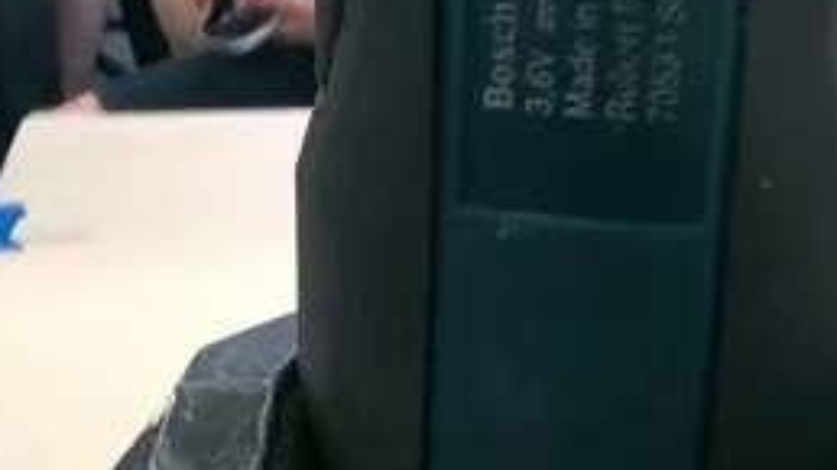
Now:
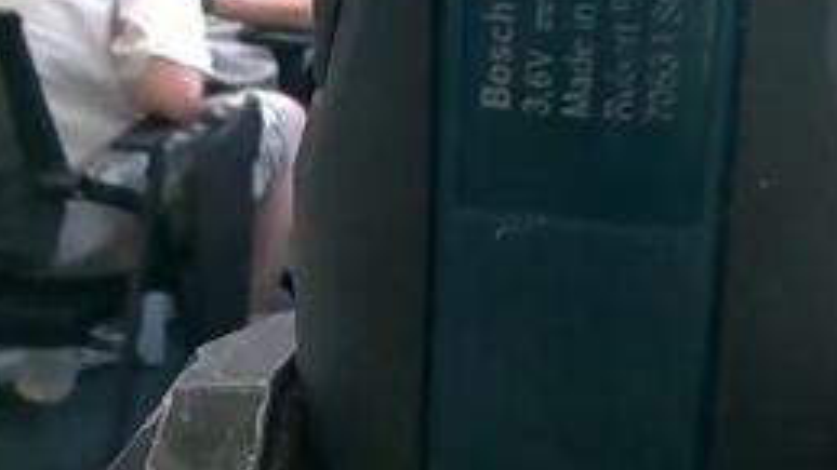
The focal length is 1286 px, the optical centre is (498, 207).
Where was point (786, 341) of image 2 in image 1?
on the gripper
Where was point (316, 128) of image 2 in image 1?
on the gripper
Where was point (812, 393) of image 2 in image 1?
on the gripper
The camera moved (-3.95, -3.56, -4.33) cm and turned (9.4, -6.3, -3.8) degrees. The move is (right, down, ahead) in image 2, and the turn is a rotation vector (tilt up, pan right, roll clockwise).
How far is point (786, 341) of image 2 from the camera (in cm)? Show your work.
Same point in image 1: it moves with the camera, so can't triangulate
Depth by eye ≈ 6.8 cm
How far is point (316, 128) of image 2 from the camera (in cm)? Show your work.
Same point in image 1: it moves with the camera, so can't triangulate
Depth by eye ≈ 7.2 cm
